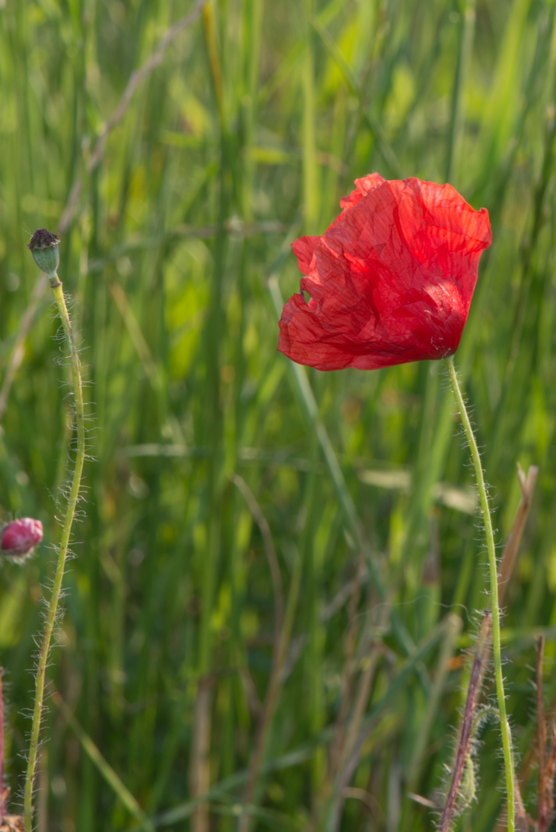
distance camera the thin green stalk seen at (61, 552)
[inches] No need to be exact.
14 inches.

